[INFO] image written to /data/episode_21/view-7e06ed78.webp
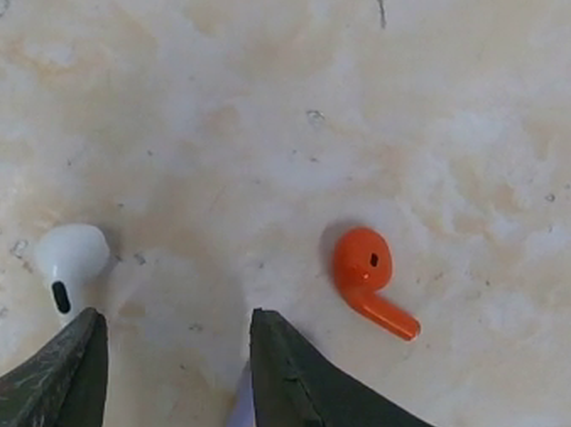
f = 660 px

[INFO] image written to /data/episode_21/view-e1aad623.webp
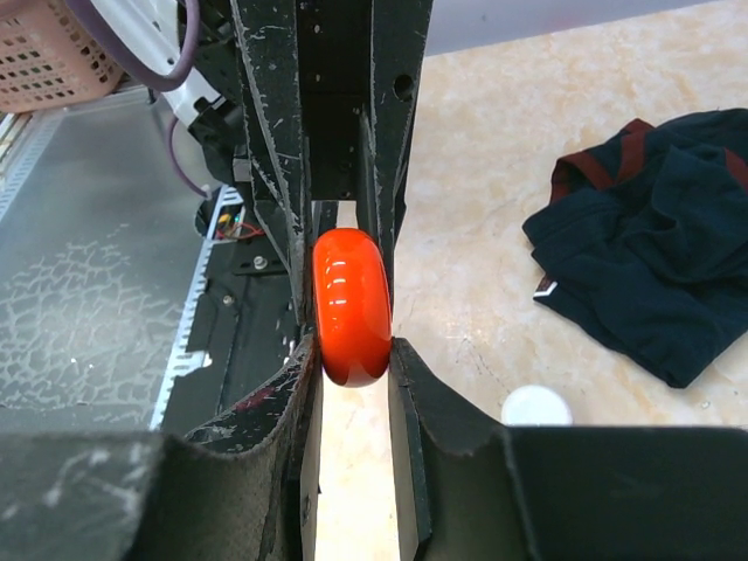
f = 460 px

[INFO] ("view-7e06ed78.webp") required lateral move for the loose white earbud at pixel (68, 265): left
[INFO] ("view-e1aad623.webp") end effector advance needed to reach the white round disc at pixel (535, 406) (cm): 6.4
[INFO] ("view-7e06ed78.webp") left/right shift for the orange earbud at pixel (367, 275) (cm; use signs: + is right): 4.4
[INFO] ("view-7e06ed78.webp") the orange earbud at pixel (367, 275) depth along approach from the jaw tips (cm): 1.2
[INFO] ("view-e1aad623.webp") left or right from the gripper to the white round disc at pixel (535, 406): right
